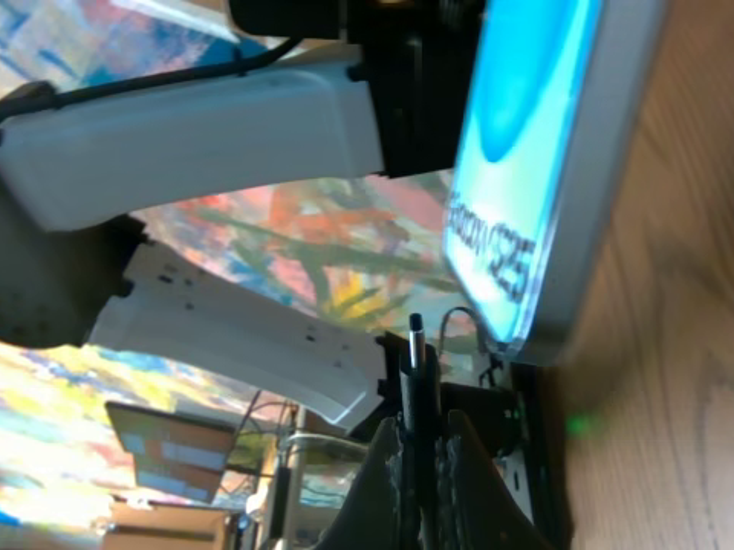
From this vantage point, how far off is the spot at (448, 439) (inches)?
The spot at (448, 439) sits about 3.2 in away.
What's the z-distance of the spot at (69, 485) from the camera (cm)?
295.5 cm.
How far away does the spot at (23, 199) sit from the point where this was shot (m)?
Somewhere near 0.255 m.
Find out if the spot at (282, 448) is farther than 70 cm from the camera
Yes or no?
yes
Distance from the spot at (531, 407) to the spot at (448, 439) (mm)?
384 mm
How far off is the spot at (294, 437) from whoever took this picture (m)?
Estimated at 1.534 m.
